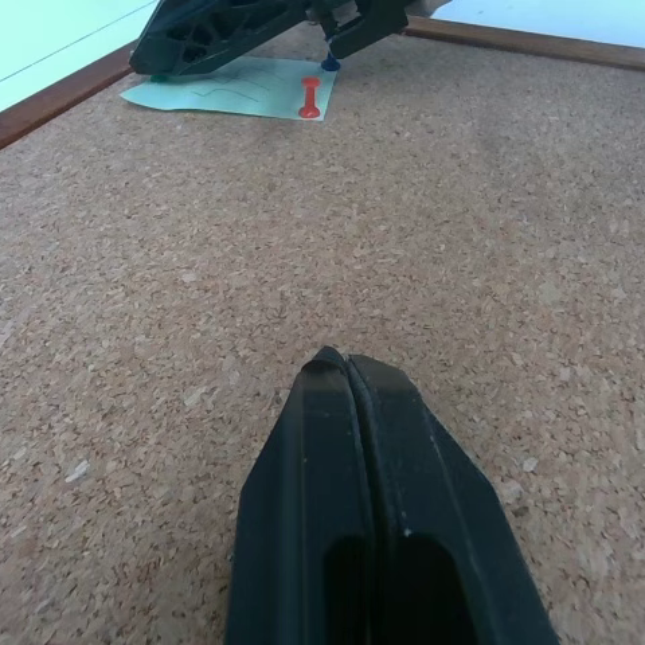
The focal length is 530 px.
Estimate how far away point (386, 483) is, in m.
0.06
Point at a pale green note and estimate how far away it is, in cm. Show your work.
Pixel: (251, 86)
Edge pixels: (150, 79), (330, 92)
Apparent size = sqrt((330 - 150)^2 + (92 - 79)^2) = 180 px
Physical size: about 7.1 cm
Distance from the camera = focal length * physical size / apparent size = 530 * 7.1 / 180 = 20.9 cm
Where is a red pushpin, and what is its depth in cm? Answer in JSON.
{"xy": [308, 113], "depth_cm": 18.8}
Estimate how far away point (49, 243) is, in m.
0.14
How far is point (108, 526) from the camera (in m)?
0.09
